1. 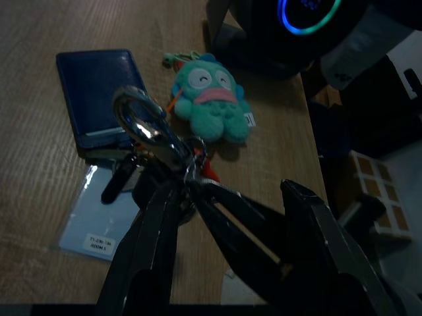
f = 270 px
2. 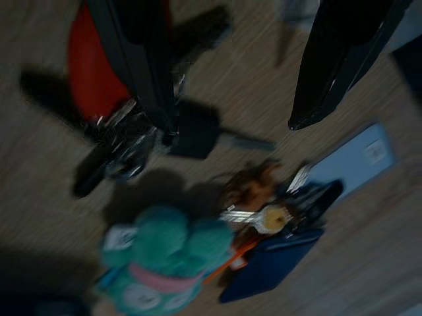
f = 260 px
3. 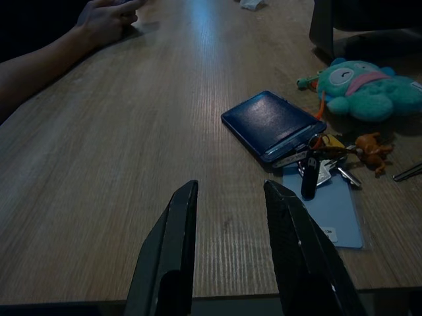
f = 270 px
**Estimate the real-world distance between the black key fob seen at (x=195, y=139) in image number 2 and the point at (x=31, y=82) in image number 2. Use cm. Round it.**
Around 8 centimetres

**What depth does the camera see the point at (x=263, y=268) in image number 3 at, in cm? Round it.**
Around 18 centimetres

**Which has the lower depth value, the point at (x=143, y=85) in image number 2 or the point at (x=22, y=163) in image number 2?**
The point at (x=143, y=85) in image number 2

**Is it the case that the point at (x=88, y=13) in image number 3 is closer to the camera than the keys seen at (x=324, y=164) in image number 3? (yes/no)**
No

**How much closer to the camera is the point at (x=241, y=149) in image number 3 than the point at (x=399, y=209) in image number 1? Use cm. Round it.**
66 centimetres

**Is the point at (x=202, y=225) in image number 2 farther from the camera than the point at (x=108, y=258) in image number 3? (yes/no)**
No

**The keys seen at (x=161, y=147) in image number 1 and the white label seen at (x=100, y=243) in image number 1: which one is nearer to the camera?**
The keys

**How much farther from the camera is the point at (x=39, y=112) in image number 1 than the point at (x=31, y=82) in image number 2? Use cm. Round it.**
9 centimetres

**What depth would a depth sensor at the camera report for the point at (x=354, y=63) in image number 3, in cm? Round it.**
Around 28 centimetres

